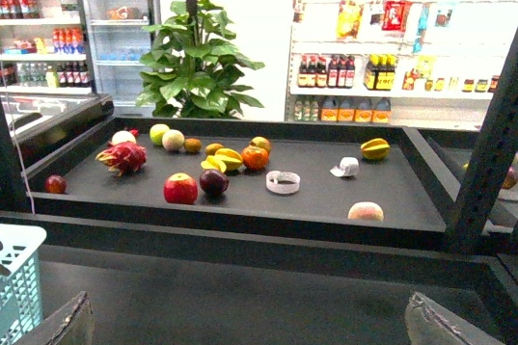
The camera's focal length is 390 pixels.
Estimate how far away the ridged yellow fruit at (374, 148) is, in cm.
125.4
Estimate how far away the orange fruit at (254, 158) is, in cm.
129.0
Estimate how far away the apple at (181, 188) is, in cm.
109.0
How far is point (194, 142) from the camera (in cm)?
143.9
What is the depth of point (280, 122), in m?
1.515
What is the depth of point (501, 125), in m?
0.626
